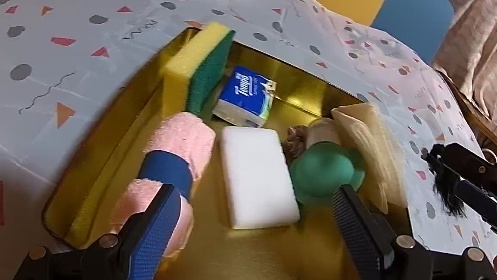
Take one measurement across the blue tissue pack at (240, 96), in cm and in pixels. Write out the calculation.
Physical size ≈ 5.3 cm
Edges: (222, 88), (270, 111)
Size in pixels = √((270 − 222)² + (111 − 88)²) = 53 px
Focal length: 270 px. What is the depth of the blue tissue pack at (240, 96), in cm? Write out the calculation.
Distance from the camera = focal length × physical size / size in pixels = 270 × 5.3 / 53 = 27.0 cm
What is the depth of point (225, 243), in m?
0.19
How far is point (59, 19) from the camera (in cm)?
29.2
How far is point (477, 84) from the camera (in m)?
1.05
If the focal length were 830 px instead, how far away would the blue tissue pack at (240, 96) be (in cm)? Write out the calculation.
Distance from the camera = focal length × physical size / size in pixels = 830 × 5.3 / 53 = 83.0 cm
